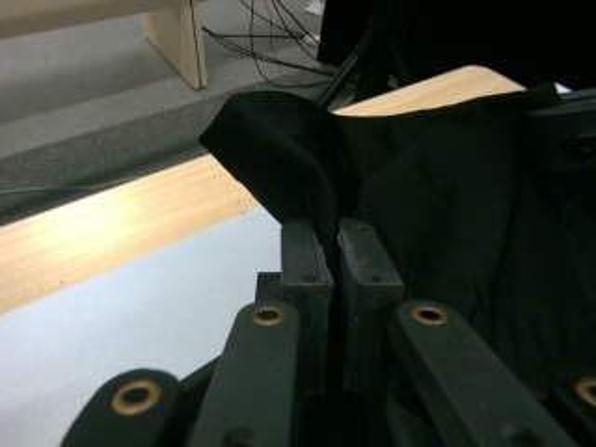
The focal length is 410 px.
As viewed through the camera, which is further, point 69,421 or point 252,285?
point 252,285

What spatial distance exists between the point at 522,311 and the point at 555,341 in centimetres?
1.8

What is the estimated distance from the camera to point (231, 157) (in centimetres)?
12.6

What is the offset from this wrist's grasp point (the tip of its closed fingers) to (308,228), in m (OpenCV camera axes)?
(-0.005, -0.006, -0.007)

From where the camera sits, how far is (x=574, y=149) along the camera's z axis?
0.133 metres

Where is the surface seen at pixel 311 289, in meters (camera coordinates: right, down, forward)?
(0.003, 0.013, 0.079)

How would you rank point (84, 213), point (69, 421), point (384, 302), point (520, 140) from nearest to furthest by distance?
point (384, 302) → point (520, 140) → point (69, 421) → point (84, 213)

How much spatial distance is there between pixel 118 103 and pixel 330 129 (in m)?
1.582

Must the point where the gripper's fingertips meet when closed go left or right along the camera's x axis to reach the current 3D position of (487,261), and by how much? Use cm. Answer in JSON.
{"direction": "right", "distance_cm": 6.6}

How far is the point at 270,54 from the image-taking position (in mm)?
1793

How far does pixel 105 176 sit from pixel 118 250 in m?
1.077

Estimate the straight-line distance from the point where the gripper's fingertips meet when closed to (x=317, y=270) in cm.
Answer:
3.1

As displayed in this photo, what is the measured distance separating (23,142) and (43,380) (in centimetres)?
140.9

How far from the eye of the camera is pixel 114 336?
233mm

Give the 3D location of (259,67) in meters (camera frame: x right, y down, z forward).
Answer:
(-0.164, -0.665, 1.722)

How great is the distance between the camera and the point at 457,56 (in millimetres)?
1160

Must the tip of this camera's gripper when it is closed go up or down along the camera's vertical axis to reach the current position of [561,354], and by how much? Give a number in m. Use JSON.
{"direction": "down", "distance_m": 0.043}

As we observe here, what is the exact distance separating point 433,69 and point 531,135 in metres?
1.226

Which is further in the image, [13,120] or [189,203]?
[13,120]

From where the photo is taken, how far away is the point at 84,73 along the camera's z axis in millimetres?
1626

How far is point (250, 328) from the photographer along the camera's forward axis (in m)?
0.068

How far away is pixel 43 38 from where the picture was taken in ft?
5.911

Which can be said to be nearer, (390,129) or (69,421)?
(390,129)

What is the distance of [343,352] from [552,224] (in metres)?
0.127

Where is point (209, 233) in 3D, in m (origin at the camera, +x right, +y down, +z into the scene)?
(-0.064, 0.007, 0.289)

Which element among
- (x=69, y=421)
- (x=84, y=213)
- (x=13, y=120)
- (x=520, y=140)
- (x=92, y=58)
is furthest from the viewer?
(x=92, y=58)

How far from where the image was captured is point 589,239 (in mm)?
167
